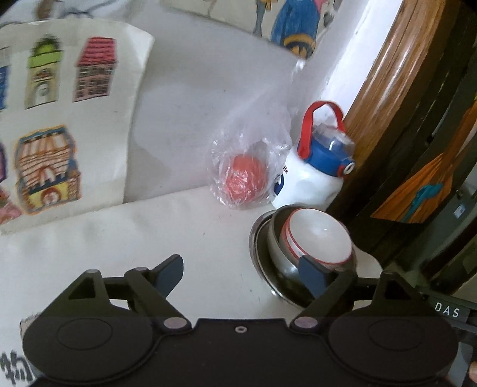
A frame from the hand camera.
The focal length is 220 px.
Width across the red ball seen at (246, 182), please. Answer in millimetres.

roughly 56 mm

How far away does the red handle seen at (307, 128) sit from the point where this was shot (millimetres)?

Roughly 294 mm.

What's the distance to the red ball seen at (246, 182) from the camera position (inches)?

Approximately 12.3 in.

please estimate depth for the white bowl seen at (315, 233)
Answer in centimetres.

Estimated at 25.7 cm.

